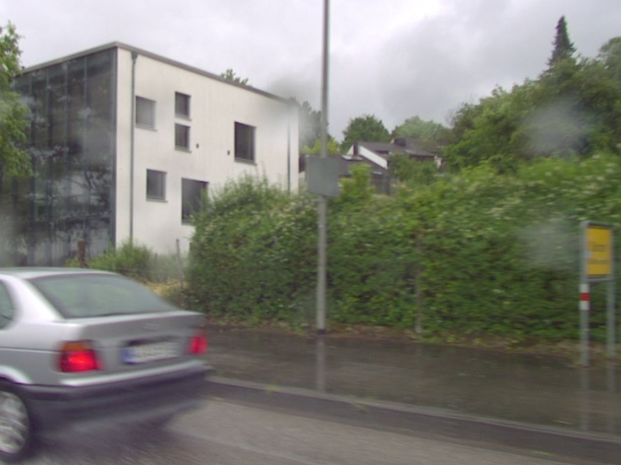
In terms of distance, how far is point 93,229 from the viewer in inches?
1184

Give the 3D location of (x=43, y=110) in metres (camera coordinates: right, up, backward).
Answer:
(-12.42, 5.59, -32.28)

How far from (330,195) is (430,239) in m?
1.80

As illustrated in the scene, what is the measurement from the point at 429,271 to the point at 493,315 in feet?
3.81

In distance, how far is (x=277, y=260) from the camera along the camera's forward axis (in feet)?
43.6

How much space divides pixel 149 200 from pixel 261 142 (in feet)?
30.5

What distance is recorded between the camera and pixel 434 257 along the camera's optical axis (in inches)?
466

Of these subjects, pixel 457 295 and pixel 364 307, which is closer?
pixel 457 295

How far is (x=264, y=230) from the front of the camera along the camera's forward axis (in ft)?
45.3

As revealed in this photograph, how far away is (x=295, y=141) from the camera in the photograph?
41.7 meters

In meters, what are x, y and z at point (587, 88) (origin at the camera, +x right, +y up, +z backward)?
(14.43, 7.47, -42.69)

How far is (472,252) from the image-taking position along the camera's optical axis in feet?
37.5

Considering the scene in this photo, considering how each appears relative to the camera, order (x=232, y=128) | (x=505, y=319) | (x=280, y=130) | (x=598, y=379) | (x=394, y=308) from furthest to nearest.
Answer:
(x=280, y=130)
(x=232, y=128)
(x=394, y=308)
(x=505, y=319)
(x=598, y=379)

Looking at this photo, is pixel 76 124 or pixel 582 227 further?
pixel 76 124

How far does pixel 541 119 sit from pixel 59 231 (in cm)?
2721

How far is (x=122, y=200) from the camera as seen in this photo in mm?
29727

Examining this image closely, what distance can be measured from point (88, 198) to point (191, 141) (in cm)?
594

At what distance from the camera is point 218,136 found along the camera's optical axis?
35.6 m

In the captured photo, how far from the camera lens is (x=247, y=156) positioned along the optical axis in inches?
1506

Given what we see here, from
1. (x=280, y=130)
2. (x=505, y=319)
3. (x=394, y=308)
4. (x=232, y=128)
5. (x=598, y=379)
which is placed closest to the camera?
(x=598, y=379)

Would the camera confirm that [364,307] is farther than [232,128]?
No

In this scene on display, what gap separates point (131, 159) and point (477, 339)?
2179 cm

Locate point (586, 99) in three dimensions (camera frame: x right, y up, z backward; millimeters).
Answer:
(14210, 6829, -42107)
